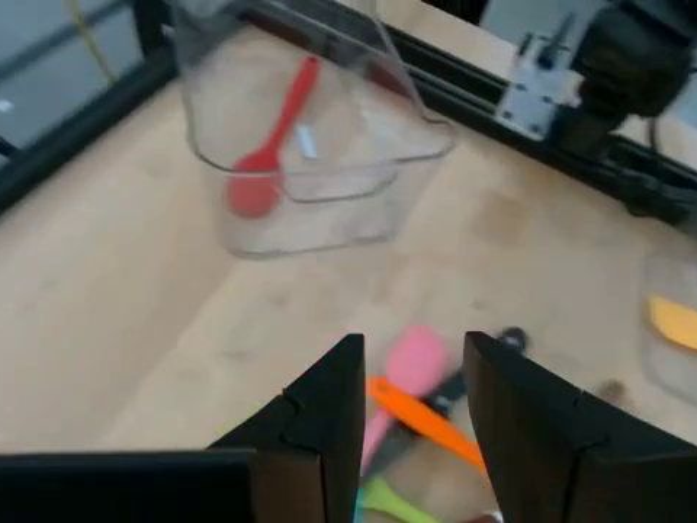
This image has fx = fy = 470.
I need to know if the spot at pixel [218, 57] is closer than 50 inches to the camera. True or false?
true

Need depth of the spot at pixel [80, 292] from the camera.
12.6 inches

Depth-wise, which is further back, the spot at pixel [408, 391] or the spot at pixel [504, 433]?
the spot at pixel [408, 391]

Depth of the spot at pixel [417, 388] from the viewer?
12.0 inches

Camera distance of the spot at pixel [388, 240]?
15.0 inches

